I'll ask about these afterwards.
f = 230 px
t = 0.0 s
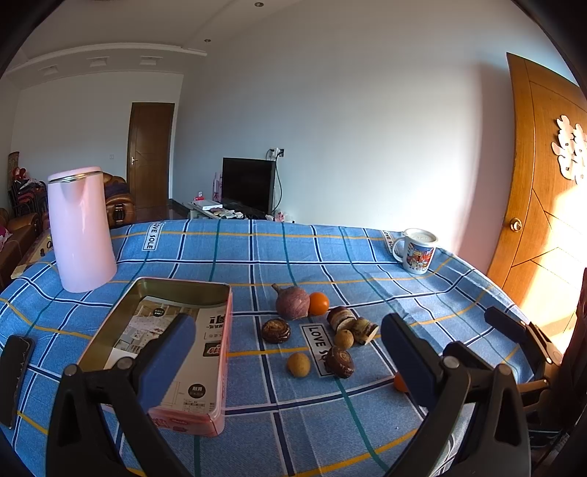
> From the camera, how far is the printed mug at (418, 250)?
0.48 m
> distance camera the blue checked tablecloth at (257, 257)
0.47 m
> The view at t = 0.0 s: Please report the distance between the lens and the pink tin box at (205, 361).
0.22 m
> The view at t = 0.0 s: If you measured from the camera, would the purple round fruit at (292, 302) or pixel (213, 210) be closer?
the purple round fruit at (292, 302)
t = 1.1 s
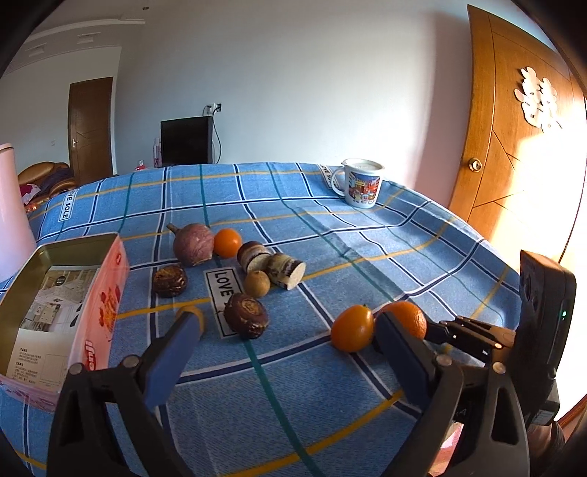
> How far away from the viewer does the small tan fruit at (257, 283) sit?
0.21 m
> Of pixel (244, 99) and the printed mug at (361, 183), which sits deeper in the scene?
pixel (244, 99)
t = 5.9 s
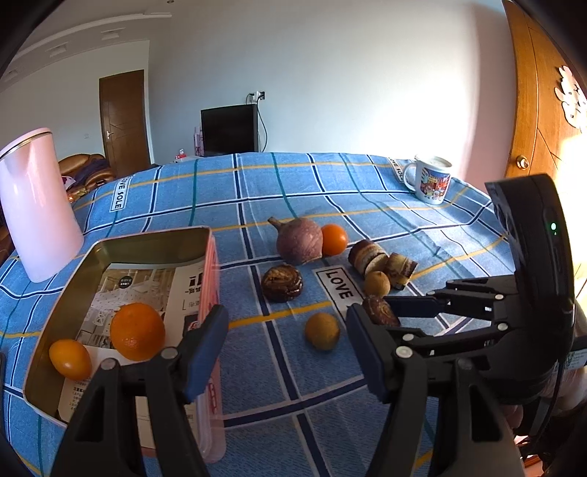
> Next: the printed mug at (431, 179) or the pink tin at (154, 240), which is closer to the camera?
the pink tin
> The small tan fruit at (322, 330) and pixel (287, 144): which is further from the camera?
pixel (287, 144)
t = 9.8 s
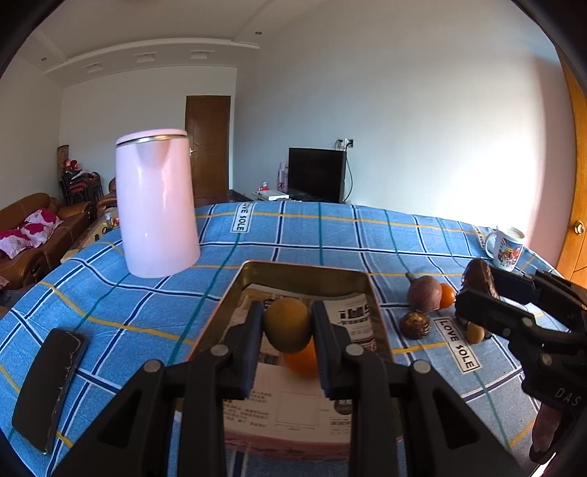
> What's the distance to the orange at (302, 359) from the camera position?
0.16 m
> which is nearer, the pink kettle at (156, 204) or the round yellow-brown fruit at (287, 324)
the round yellow-brown fruit
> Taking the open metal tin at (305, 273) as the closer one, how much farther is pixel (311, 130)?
1.73 m
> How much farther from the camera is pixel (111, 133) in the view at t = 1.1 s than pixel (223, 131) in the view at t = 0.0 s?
0.38 m
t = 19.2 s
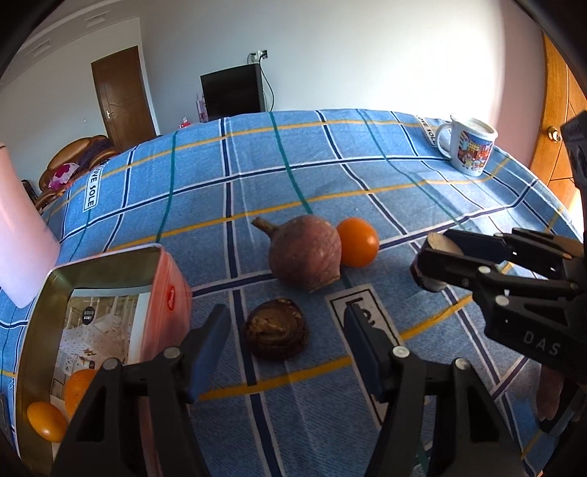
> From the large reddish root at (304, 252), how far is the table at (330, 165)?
0.20 m
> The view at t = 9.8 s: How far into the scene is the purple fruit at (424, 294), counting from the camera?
0.23 m
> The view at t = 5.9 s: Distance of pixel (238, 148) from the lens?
1.61 m
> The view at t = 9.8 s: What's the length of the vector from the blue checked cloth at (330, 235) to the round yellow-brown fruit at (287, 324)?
0.34 m
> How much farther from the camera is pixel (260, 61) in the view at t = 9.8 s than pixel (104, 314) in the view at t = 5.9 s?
2.33 m
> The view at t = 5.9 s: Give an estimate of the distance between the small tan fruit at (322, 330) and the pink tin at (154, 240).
0.19 m
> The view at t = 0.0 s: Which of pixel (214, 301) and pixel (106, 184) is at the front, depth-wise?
pixel (214, 301)
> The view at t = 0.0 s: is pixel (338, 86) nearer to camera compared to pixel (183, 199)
yes
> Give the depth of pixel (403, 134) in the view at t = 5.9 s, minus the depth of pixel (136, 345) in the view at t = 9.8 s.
0.79 m
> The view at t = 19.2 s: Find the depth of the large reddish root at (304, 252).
0.13 m
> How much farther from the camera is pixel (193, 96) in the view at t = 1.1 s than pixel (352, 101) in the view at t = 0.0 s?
0.32 m
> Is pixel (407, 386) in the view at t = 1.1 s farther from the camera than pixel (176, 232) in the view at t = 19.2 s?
no
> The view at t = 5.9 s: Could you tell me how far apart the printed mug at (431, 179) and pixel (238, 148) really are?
1.55 m
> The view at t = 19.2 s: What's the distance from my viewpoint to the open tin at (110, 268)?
0.14 m
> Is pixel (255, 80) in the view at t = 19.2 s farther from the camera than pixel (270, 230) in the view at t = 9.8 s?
yes
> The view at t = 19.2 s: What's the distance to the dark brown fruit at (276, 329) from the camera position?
0.11 m
